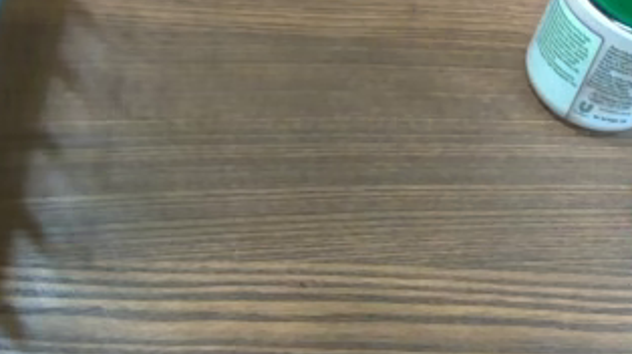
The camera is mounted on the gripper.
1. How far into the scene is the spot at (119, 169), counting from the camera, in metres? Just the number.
0.262
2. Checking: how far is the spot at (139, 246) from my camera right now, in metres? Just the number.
0.245
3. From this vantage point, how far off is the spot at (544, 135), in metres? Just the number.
0.287
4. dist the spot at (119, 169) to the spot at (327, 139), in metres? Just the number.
0.084
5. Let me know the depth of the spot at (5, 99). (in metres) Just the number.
0.277
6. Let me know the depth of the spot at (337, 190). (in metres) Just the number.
0.264
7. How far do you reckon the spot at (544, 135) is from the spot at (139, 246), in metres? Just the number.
0.178
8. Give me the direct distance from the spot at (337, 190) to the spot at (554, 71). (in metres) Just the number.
0.108
